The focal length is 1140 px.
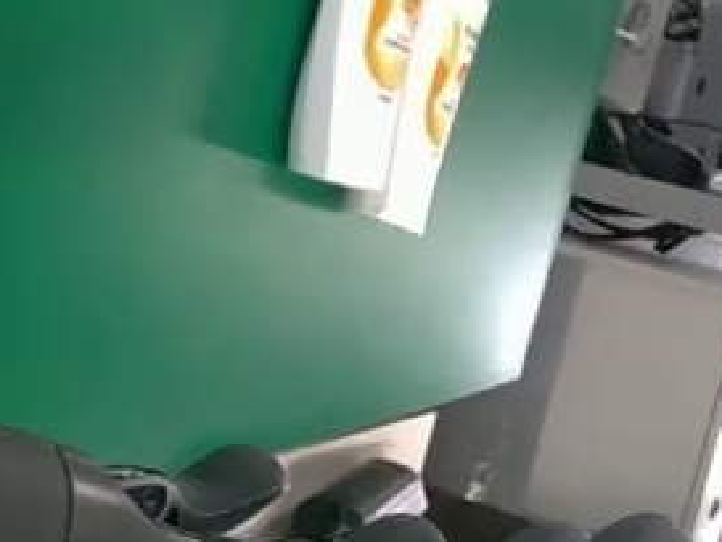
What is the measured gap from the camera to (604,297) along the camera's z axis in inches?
92.74

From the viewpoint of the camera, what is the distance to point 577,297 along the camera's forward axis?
2.37 metres

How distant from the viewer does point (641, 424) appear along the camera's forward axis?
234.2cm

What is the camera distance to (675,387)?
2.31m

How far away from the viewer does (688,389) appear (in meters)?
2.30

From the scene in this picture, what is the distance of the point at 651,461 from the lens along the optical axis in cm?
233.8
